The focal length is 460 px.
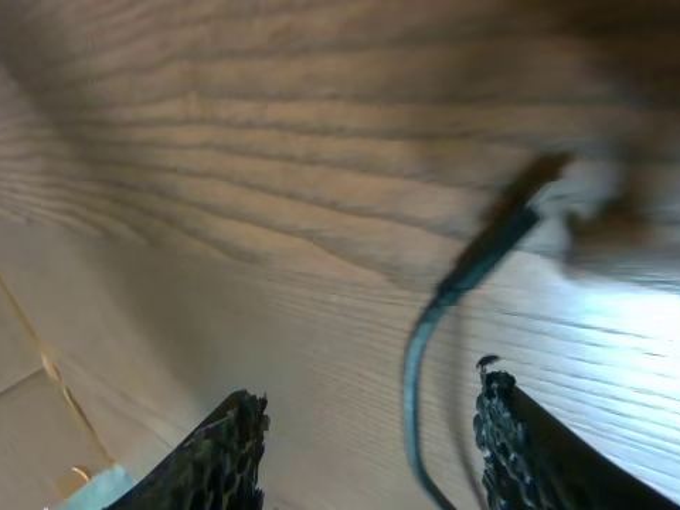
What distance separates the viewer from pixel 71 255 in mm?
360

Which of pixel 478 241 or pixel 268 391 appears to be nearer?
pixel 478 241

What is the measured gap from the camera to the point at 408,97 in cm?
11.0

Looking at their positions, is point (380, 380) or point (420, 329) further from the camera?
point (380, 380)

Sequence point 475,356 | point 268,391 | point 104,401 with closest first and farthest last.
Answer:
point 475,356, point 268,391, point 104,401

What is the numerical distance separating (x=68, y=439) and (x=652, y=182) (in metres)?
0.86

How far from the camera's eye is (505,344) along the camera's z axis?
12.6cm

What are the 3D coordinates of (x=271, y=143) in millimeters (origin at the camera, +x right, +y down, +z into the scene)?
(-22, -36, 150)

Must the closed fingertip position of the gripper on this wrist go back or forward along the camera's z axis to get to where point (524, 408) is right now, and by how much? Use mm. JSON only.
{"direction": "back", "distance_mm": 19}

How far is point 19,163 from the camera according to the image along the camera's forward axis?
1.106 feet

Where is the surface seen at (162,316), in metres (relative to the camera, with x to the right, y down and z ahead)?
(-0.111, 0.039, 0.292)

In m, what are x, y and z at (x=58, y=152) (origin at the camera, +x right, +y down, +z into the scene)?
(-0.167, -0.061, 0.277)

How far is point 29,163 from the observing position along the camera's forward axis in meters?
0.32

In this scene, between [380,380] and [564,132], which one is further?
[380,380]

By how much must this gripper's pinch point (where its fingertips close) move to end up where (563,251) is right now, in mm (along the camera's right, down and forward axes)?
(48, -35, 8)

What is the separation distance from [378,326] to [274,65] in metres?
0.09

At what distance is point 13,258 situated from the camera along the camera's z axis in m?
0.51

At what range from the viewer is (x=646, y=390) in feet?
0.34

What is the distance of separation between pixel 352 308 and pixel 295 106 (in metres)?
0.07

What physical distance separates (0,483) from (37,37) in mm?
712

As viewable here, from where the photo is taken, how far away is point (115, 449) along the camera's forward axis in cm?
68.4

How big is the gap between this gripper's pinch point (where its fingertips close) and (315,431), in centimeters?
14.3

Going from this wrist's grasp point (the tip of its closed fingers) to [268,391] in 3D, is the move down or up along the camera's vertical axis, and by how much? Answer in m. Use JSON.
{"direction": "down", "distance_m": 0.037}

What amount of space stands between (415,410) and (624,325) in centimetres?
8.5

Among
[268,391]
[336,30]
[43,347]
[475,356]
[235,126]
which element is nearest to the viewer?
[336,30]

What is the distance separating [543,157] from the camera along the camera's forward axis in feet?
0.32

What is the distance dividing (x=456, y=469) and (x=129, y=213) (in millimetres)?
204
